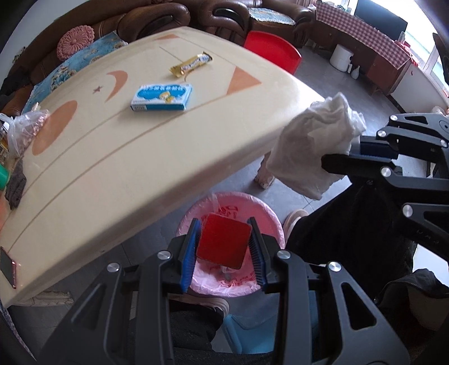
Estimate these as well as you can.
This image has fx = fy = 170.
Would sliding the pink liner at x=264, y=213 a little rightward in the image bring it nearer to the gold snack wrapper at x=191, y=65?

no

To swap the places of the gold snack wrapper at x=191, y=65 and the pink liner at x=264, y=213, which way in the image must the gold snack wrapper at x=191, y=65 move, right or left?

right

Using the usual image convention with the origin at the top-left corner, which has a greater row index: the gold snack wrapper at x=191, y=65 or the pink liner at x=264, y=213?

the pink liner

